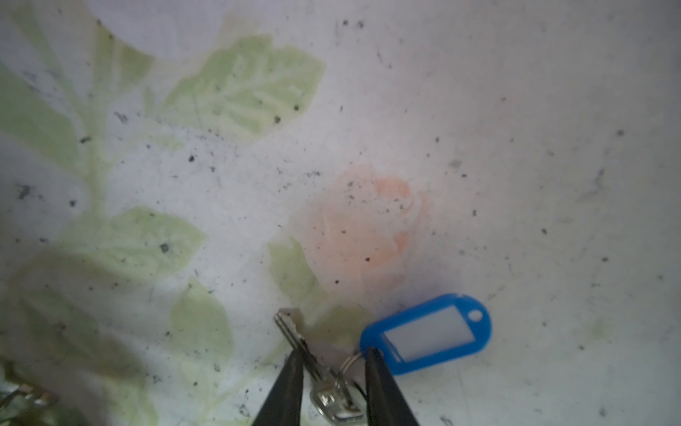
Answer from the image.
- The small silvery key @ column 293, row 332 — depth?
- About 0.098 meters
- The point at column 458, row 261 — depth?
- About 0.093 meters
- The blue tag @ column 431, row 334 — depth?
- About 0.098 meters
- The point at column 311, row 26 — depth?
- About 0.078 meters
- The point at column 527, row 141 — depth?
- About 0.085 meters
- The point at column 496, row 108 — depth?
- About 0.083 meters
